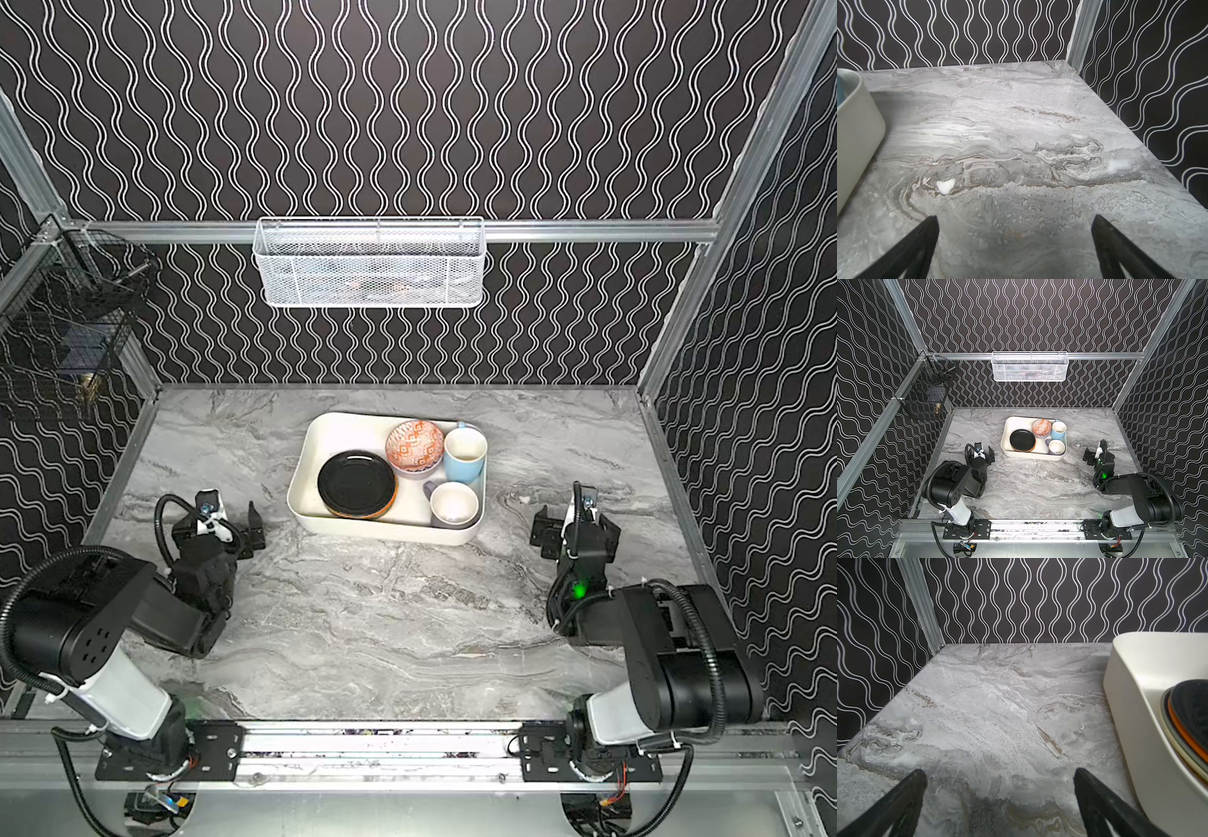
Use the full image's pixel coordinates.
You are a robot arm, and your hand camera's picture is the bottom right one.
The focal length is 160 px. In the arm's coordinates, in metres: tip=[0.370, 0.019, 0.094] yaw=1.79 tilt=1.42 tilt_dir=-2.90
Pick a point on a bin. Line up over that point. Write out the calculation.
Bin: pixel (1131, 693)
Spot straight below the gripper: (1008, 828)
Error right in the picture ~ 0.137 m
Error up in the picture ~ 0.083 m
Picture right, in the arm's axes = (cos(yaw), sin(yaw)) = (cos(1.79), sin(1.79)) = (-0.217, 0.976)
Picture up, in the arm's axes = (-sin(yaw), cos(yaw)) = (-0.976, -0.217)
Move = error right * picture right + error up * picture up = 0.137 * (-0.217, 0.976) + 0.083 * (-0.976, -0.217) = (-0.111, 0.116) m
New position = tip + move = (0.370, 0.019) + (-0.111, 0.116) = (0.259, 0.135) m
Distance to move = sqrt((-0.111)**2 + 0.116**2) = 0.161 m
Lined up already (within 0.02 m)? 0.161 >= 0.02, so no
